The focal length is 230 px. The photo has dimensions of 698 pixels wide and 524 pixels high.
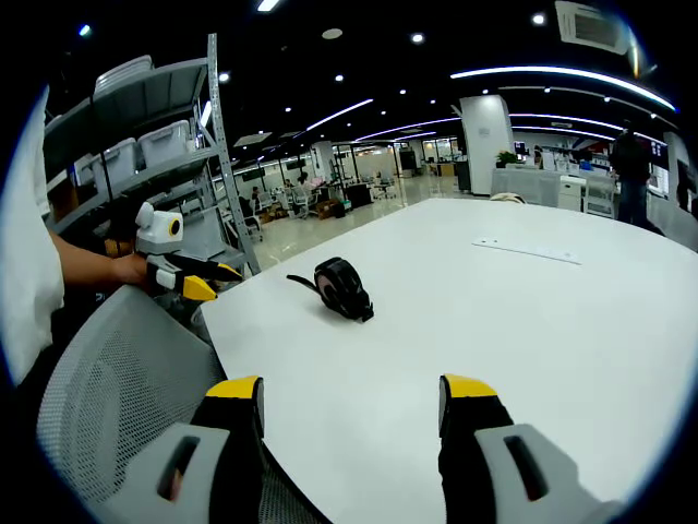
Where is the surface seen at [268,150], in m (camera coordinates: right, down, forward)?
(-2.145, -3.084, 5.072)

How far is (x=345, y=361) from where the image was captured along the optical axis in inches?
10.88

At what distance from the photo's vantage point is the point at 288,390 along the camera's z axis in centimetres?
24.5

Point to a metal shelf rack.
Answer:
(213, 131)

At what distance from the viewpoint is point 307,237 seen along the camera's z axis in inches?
148.23

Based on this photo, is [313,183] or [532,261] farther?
[313,183]

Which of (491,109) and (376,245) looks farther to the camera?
(491,109)

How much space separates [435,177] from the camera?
5.330 metres

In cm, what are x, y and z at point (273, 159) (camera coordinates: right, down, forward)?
(-203.2, -283.2, 519.4)

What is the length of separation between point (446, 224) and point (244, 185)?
5633 mm

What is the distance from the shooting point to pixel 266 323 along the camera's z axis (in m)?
0.387

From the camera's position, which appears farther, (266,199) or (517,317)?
(266,199)

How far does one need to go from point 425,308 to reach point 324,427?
0.229 m

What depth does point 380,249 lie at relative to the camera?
60.9 centimetres

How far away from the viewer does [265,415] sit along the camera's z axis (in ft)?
0.694

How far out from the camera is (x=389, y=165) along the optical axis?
17.463 ft

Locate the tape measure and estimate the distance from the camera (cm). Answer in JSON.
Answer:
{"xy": [340, 286], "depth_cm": 33.9}

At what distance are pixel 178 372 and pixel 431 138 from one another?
654.6 cm

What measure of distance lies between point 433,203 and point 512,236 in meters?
0.575
